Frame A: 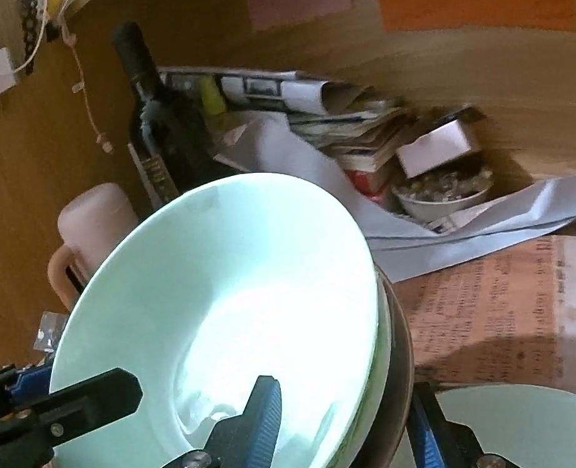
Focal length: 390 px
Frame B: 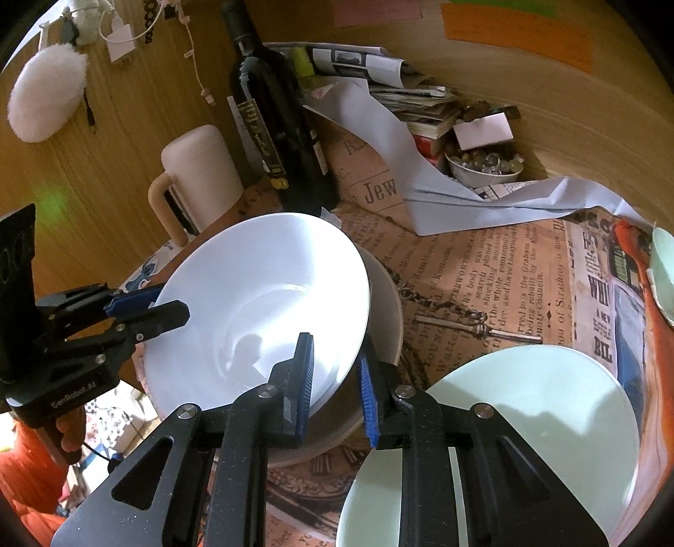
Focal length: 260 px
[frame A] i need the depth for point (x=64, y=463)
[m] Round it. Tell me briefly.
It's 0.12 meters away.
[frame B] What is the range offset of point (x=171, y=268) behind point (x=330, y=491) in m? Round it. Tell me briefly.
Point (x=171, y=268) is 0.16 meters farther back.
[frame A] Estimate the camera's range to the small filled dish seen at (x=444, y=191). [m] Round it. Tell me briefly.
The small filled dish seen at (x=444, y=191) sits about 0.35 meters away.
